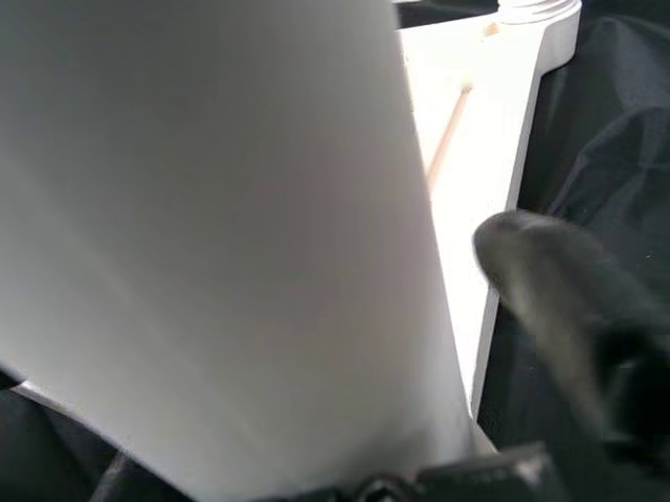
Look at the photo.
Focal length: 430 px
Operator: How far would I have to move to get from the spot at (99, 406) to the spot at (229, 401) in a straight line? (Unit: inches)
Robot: around 0.7 inches
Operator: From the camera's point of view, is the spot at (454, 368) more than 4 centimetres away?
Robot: yes
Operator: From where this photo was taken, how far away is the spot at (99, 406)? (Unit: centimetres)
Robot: around 6.1 centimetres
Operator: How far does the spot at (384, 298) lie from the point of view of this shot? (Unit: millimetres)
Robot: around 62 millimetres
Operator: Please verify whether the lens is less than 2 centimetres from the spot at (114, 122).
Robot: no
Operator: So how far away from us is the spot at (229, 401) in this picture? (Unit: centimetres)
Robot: around 6.2 centimetres
